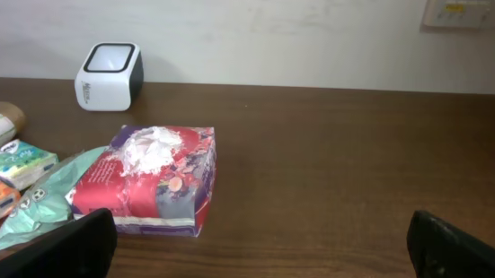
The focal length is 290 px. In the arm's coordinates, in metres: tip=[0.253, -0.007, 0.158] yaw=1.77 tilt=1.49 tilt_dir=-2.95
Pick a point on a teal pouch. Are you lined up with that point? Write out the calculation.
Teal pouch: pixel (40, 213)
Where the gripper would land if lowered straight down: below the picture
Offset right in the picture: about -0.195 m
Offset up in the picture: about 0.121 m
Picture right, in the arm's axes = (cos(yaw), sin(yaw)) = (cos(1.77), sin(1.77)) = (-0.198, 0.980)
Picture up, in the arm's axes = (-sin(yaw), cos(yaw)) = (-0.980, -0.198)
Move = offset right * picture right + offset up * picture up = -0.195 * (-0.198, 0.980) + 0.121 * (-0.980, -0.198) = (-0.080, -0.215) m
Target = tip + move = (0.253, -0.007) + (-0.080, -0.215) = (0.173, -0.222) m
Length of the move = sqrt((-0.080)^2 + (-0.215)^2) = 0.229 m
Lined up (within 0.02 m)? 0.229 >= 0.02, so no
